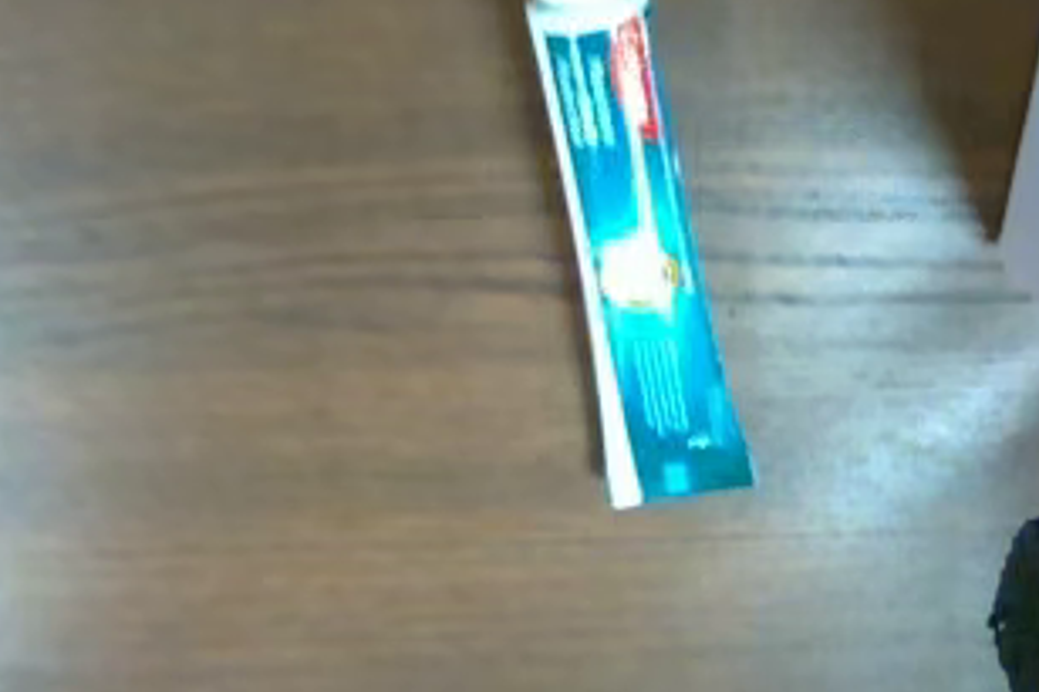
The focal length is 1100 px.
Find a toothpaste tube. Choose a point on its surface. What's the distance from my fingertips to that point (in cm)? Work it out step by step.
Where the fingertips would meet: pixel (481, 582), depth: about 9.5 cm
Toothpaste tube: pixel (632, 194), depth: about 20.5 cm
Forward = object depth - fingertip depth = 20.5 - 9.5 = 11.0 cm
Right of the fingertips: about 2.7 cm
Down from the fingertips: about -3.4 cm
Total distance = sqrt(forward^2 + right^2 + down^2) = sqrt(11.0^2 + 2.7^2 + (-3.4)^2) = 11.8 cm
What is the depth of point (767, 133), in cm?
22.2
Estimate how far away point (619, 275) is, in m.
0.214
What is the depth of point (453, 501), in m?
0.262
